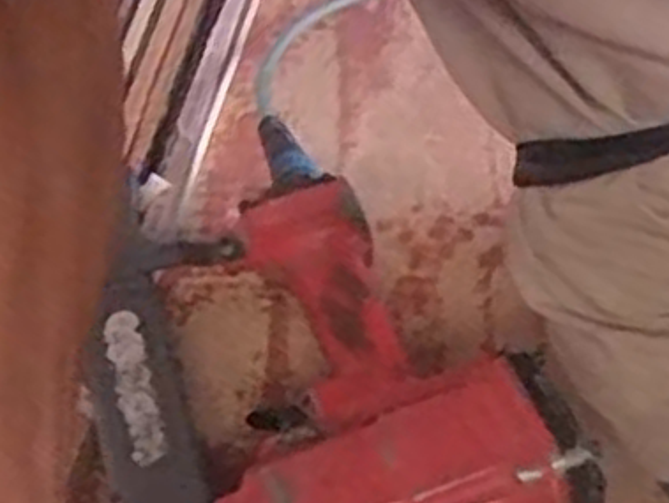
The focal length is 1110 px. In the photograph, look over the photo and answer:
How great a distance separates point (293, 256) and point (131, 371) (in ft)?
0.36

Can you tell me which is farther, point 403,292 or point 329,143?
point 329,143

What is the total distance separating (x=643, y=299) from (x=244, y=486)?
0.20 meters

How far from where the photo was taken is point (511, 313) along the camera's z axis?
0.64m

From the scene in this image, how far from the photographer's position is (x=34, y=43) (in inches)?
15.73

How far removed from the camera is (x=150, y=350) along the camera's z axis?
60.7 cm

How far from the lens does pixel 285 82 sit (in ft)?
2.75

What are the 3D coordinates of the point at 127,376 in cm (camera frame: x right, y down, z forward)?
(-10.7, 6.5, 58.2)

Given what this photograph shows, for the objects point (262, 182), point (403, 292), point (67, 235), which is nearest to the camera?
point (67, 235)

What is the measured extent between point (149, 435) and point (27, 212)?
0.20m

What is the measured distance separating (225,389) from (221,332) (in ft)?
0.15

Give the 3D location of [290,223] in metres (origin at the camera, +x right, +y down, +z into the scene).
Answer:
(-0.025, -0.016, 0.636)

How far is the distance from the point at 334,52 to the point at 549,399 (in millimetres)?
438

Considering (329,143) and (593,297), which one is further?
(329,143)

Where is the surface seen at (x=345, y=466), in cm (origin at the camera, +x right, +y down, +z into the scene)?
(0.5, 9.7, 49.8)

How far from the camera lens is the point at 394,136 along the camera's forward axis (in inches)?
30.84

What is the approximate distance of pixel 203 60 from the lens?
33.55 inches

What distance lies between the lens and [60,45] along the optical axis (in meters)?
0.40

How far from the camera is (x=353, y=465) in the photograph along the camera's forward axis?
1.634 ft

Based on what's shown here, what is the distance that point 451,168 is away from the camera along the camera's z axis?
2.456ft

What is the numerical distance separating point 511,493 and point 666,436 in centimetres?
7.2

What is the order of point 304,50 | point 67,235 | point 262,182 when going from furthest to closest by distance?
point 304,50, point 262,182, point 67,235
